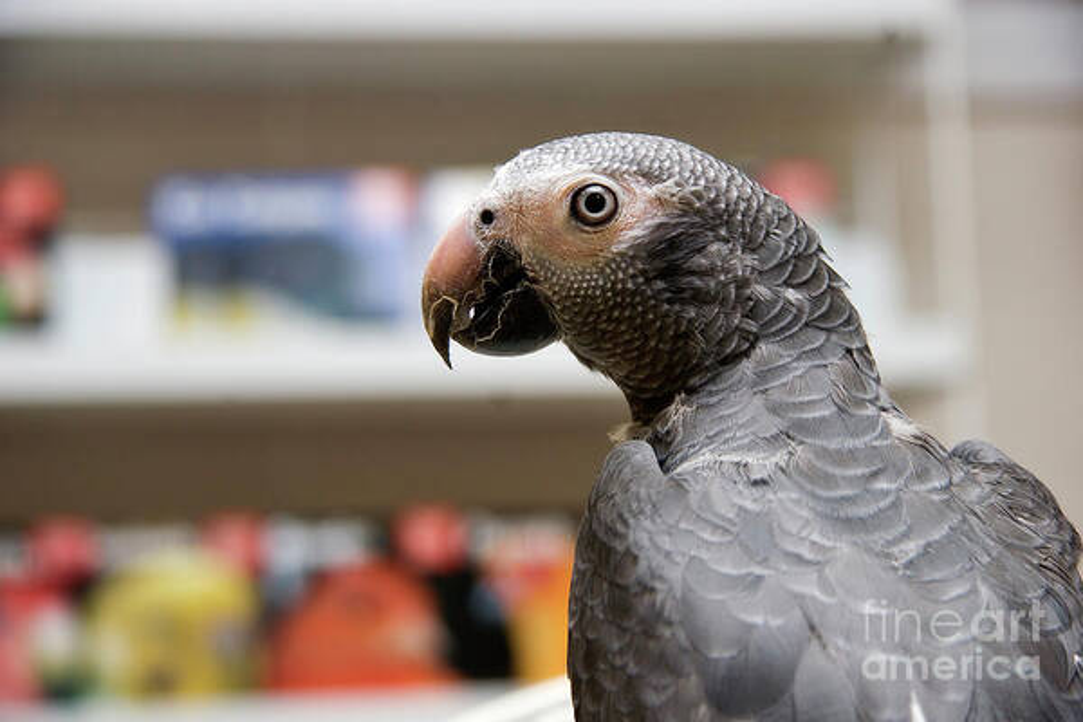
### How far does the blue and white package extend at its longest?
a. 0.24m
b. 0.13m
a.

